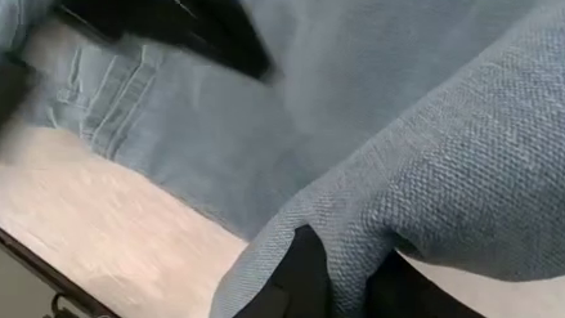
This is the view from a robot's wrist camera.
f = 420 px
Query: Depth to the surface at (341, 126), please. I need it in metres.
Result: Approximately 0.303 metres.
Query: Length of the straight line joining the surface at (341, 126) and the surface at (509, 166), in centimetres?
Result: Approximately 21.5 centimetres.
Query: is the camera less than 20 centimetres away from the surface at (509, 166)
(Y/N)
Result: Y.
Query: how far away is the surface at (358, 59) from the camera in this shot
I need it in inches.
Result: Approximately 11.6 inches.
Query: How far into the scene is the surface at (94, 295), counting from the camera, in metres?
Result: Approximately 0.407 metres.
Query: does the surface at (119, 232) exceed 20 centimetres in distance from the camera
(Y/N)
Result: Y.
